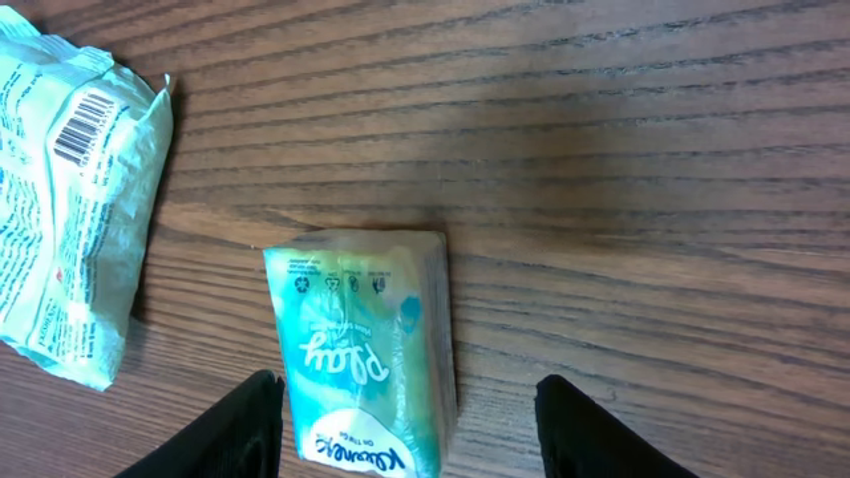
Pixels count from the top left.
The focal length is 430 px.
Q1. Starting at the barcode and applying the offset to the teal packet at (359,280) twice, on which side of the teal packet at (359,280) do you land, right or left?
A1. right

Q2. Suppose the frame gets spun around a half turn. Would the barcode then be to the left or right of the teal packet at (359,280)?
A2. right

